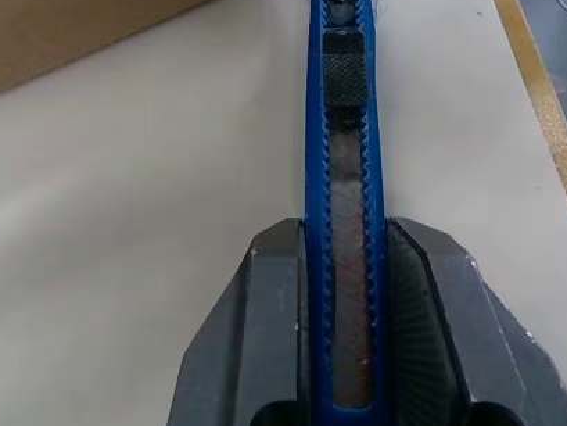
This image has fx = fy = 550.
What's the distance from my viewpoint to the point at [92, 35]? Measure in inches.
5 in.
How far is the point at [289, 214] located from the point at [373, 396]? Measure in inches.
2 in.
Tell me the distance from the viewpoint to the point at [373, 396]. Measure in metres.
0.08 m.
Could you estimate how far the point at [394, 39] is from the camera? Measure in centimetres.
14 cm.
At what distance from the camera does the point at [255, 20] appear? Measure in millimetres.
146 mm.
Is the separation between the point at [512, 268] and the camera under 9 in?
Yep.
